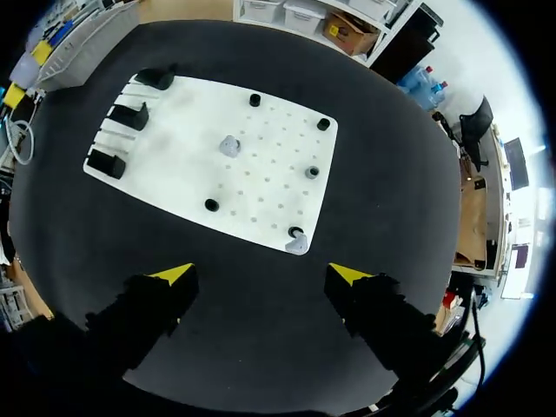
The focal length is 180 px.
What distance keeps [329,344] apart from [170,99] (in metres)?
0.354

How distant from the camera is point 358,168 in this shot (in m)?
0.194

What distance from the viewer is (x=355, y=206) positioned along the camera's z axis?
0.617ft

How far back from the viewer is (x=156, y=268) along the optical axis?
15.5 centimetres

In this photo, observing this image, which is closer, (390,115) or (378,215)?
(378,215)

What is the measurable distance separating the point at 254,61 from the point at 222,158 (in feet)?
0.517

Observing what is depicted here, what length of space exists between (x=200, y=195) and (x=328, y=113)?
0.176 meters

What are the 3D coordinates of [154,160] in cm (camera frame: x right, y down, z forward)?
(-11.8, -4.4, 16.2)

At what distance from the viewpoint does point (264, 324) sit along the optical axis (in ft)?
0.531

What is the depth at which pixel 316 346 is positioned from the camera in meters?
0.164

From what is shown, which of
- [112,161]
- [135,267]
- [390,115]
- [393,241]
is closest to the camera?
[112,161]

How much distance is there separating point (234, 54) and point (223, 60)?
0.069 feet

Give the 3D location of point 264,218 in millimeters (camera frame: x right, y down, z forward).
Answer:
(-3, 15, 170)

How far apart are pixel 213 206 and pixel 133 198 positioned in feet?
0.316

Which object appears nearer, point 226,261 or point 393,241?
point 226,261

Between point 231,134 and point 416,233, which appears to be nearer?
point 231,134

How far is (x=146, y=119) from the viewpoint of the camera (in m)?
0.153

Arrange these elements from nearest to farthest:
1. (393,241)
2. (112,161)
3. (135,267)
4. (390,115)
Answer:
1. (112,161)
2. (135,267)
3. (393,241)
4. (390,115)

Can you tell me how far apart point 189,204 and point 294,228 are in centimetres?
10.0

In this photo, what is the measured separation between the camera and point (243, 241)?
0.169 meters

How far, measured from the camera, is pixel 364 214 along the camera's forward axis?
0.189m

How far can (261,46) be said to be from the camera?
20.4cm

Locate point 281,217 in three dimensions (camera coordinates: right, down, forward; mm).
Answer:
(13, 14, 172)
